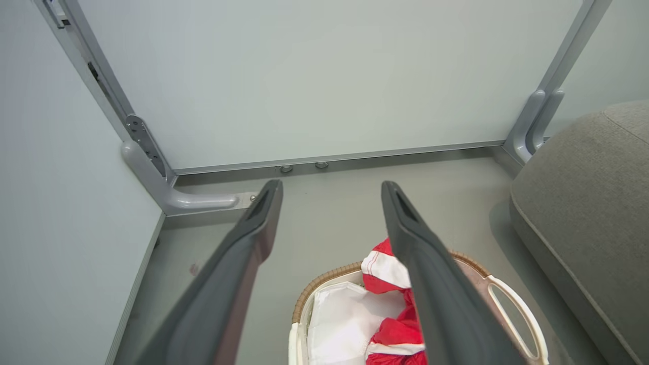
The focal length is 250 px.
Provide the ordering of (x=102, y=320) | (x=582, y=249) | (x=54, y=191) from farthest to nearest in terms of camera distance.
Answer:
1. (x=582, y=249)
2. (x=102, y=320)
3. (x=54, y=191)

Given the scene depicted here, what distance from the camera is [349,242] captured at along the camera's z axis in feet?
1.836

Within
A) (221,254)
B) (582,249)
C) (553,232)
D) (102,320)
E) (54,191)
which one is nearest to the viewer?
(221,254)

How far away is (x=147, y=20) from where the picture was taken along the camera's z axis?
394 millimetres

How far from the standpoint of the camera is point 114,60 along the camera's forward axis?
426 millimetres

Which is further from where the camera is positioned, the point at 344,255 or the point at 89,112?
the point at 344,255

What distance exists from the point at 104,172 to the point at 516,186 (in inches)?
29.26

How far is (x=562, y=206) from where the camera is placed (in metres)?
0.397

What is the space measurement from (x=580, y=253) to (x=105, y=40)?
2.812 ft

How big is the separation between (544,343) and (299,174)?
23.26 inches

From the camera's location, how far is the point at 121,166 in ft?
1.324

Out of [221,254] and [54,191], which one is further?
[54,191]

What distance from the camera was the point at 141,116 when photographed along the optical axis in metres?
0.505

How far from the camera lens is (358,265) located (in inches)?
14.28

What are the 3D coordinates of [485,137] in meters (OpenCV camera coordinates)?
(0.458, -0.100, 0.701)

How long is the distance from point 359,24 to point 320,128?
23.2 centimetres

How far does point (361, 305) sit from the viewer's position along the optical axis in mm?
392

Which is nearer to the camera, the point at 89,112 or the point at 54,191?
the point at 54,191

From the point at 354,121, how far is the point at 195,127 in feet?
1.185

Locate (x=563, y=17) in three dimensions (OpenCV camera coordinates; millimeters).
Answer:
(507, -331, 497)

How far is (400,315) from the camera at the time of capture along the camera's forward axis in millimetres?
350

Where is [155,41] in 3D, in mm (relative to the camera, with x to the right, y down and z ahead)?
(-295, -227, 418)

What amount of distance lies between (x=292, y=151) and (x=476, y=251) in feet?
1.589
